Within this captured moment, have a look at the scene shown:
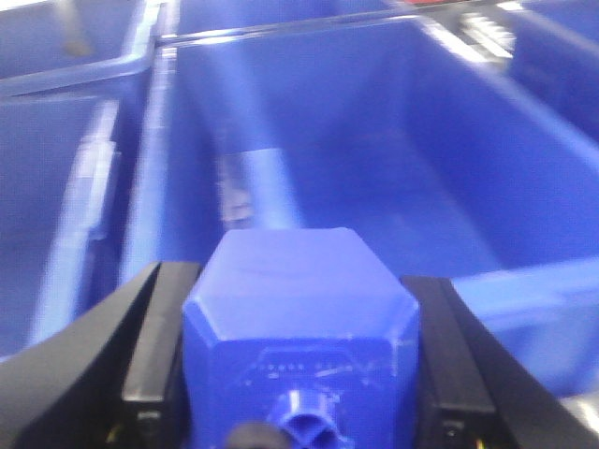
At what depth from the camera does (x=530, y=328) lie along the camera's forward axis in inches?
10.93

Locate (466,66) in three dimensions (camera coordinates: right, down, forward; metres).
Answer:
(0.192, -0.149, 0.505)

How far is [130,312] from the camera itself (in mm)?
90

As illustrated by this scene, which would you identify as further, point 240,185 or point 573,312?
point 240,185

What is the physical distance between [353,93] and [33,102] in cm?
40.7

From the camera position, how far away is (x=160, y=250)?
0.313 metres

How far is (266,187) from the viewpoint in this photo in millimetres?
627

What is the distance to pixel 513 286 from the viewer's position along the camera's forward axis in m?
0.262

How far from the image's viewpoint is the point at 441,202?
22.58 inches

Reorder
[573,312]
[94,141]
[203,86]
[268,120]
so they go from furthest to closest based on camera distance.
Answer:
1. [268,120]
2. [203,86]
3. [94,141]
4. [573,312]

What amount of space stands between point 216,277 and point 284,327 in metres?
0.024

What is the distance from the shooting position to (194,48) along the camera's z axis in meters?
0.602

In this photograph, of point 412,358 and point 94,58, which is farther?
point 94,58

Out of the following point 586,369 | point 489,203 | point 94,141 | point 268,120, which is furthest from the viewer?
point 268,120

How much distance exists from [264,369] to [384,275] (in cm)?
3.5

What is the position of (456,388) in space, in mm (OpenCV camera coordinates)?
(27, 30, 76)

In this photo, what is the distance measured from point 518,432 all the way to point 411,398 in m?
0.018

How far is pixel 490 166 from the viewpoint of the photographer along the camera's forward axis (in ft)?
1.587

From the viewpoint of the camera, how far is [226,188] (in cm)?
63.2

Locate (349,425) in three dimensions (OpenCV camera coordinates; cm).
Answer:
(1.0, 3.6, 7.6)

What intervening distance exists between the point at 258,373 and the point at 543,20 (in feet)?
2.185

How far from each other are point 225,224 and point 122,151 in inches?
6.31
